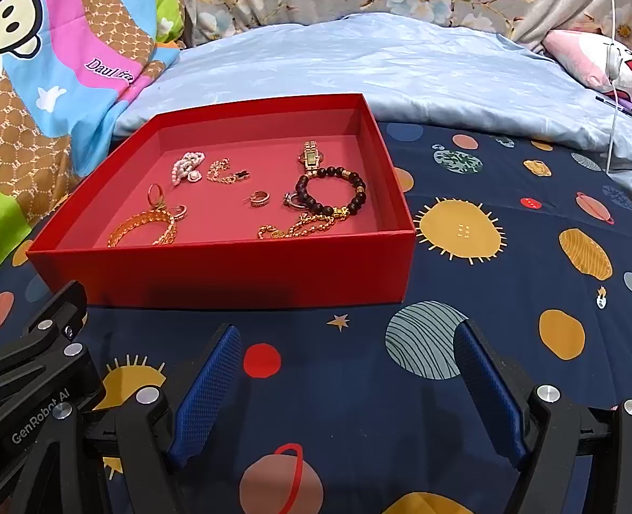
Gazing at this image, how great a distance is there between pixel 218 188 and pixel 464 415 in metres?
0.26

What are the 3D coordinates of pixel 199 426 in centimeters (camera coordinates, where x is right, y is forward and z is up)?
(-3.3, 7.8, -4.6)

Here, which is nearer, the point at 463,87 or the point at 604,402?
the point at 604,402

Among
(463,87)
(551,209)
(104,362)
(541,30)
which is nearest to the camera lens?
(104,362)

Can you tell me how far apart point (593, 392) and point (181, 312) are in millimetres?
238

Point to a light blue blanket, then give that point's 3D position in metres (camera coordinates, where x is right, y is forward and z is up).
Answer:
(399, 60), at (0.155, 0.546, 0.382)

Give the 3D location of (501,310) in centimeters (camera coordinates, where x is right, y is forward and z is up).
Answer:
(10.6, 16.7, -3.2)

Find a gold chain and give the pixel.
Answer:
[292, 228]

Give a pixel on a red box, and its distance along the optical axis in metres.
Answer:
[239, 265], 0.156 metres

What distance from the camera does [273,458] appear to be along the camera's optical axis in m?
0.12

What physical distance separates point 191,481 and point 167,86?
54.9 cm

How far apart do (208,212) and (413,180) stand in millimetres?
175

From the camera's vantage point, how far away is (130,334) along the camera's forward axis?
0.562ft

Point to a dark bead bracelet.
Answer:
(332,191)

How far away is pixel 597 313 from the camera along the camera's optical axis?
0.503ft

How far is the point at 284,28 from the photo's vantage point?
2.871 ft

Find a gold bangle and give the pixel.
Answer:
[143,228]

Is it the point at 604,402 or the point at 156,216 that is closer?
the point at 604,402

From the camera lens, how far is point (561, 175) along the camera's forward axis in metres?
0.28

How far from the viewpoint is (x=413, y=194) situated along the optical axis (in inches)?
10.08

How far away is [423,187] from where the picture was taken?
0.27 meters

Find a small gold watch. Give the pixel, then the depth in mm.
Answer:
[312, 156], 289 mm

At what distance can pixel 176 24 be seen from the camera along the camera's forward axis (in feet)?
2.42
